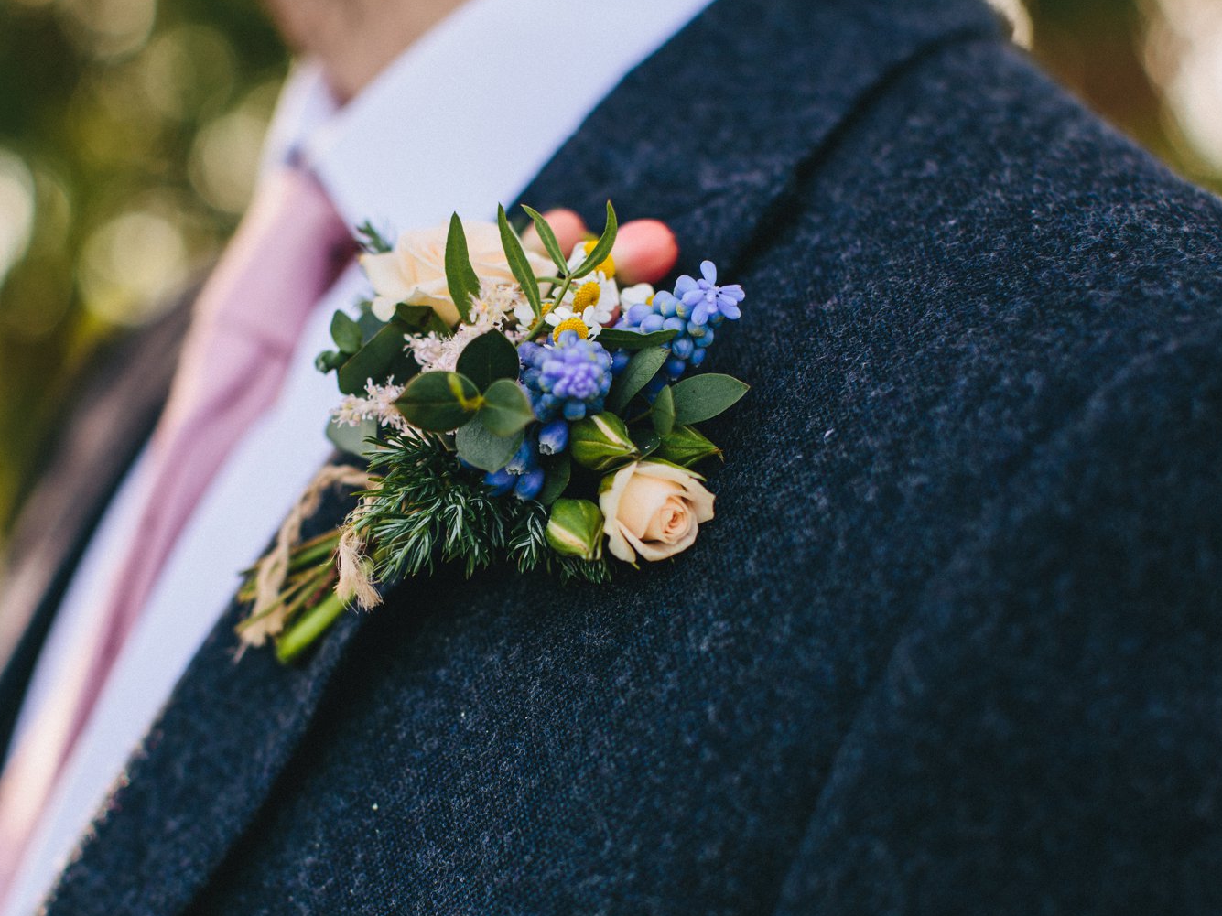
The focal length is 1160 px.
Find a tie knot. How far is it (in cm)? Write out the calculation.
Position in the image: (278, 259)
Edge pixels: (243, 330), (318, 180)
Apparent span = sqrt((318 - 243)**2 + (330 - 180)**2) = 168 px
Physical span ~ 4.8 cm
Distance = focal length * physical span / apparent span = 1160 * 4.8 / 168 = 33.1 cm
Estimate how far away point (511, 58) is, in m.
0.283
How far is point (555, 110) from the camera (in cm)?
28.1
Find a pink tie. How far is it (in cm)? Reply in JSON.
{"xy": [180, 473], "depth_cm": 33.9}
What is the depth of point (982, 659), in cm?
18.6
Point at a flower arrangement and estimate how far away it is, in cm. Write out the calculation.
Position in the image: (506, 414)
Edge pixels: (237, 629), (713, 267)
Apparent span = sqrt((713 - 237)**2 + (629 - 267)**2) = 598 px
Physical span ~ 11.6 cm
Distance = focal length * physical span / apparent span = 1160 * 11.6 / 598 = 22.5 cm
